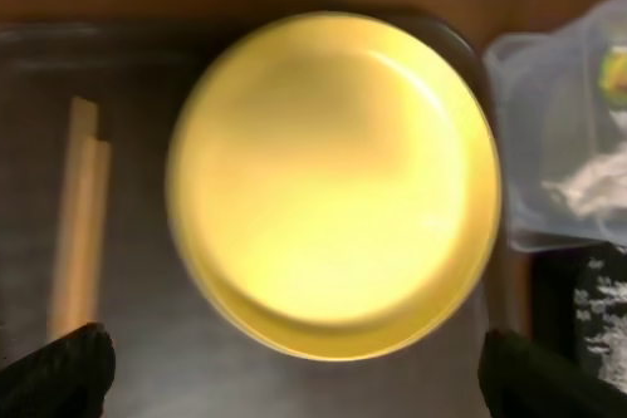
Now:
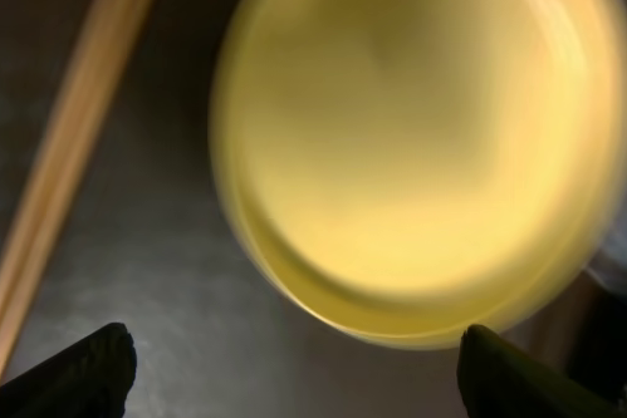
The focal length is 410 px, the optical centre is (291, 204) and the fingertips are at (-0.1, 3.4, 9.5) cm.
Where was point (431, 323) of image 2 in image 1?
[404, 331]
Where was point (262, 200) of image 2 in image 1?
[226, 272]
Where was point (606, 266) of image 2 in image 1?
[519, 234]
